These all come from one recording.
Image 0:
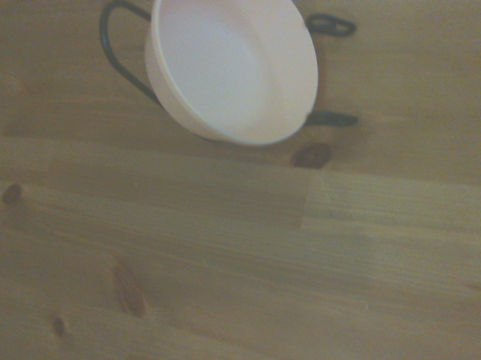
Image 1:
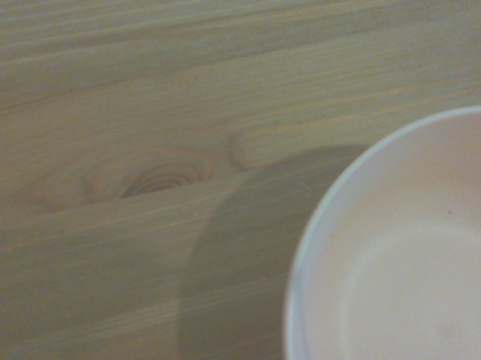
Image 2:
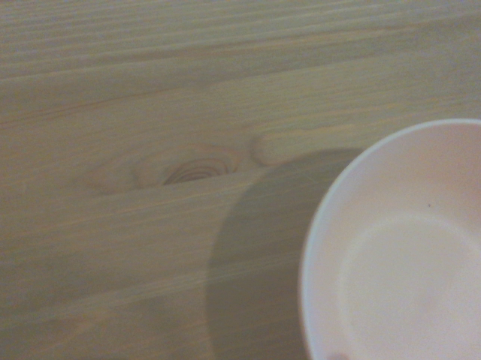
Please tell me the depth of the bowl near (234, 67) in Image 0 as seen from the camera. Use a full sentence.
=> The bowl near (234, 67) in Image 0 has a depth from the camera of 12.7in.
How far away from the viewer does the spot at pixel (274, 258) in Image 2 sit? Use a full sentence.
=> Relative to the camera, the spot at pixel (274, 258) in Image 2 sits at a depth of 7.7in.
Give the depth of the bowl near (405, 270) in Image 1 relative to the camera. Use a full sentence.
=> The distance from the camera to the bowl near (405, 270) in Image 1 comes out to 6.2in.
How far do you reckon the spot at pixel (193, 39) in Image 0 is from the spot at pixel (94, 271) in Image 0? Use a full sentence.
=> The spot at pixel (94, 271) in Image 0 lies at a distance from the spot at pixel (193, 39) in Image 0 of about 8.5in.
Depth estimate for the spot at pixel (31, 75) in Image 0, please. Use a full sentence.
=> The distance from the camera to the spot at pixel (31, 75) in Image 0 comes out to 18.7in.
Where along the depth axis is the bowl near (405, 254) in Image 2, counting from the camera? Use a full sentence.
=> Measured from the camera, the bowl near (405, 254) in Image 2 is 7.8in away.
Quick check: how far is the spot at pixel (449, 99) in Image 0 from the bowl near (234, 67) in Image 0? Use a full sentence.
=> Going straight from the spot at pixel (449, 99) in Image 0 to the bowl near (234, 67) in Image 0 covers 5.7in.
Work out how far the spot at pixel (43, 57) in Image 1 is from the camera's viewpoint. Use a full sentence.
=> The spot at pixel (43, 57) in Image 1 has a depth from the camera of 6.9in.
